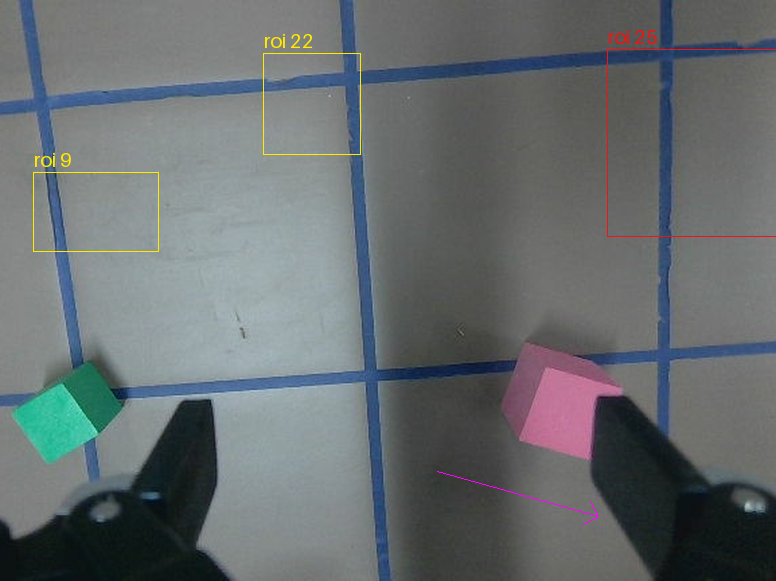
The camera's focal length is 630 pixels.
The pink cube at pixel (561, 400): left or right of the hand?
right
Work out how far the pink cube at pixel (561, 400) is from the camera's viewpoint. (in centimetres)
45.2
